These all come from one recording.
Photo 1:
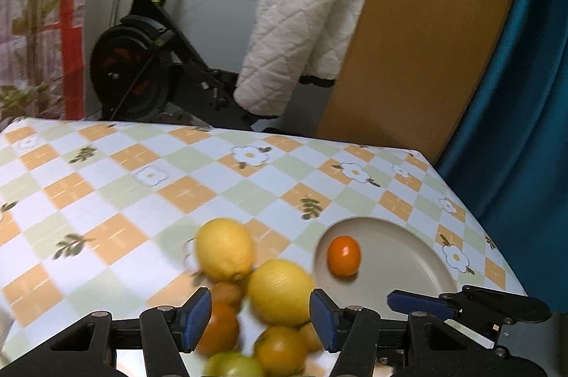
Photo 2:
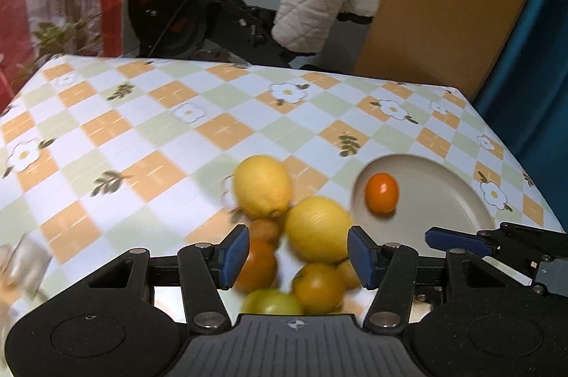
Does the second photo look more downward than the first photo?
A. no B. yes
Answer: B
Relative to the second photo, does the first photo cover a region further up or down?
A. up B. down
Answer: A
